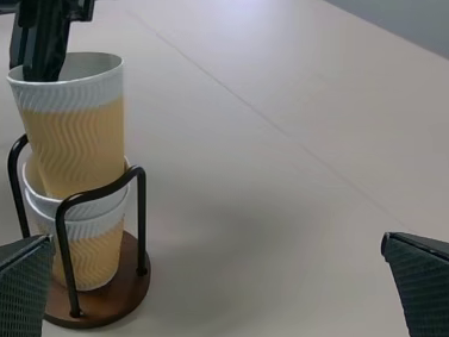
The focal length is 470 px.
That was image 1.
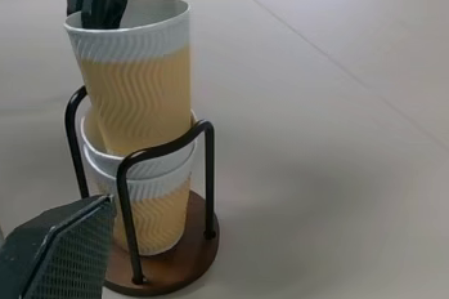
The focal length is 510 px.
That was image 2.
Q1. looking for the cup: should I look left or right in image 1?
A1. Left

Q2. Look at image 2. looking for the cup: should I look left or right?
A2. Left

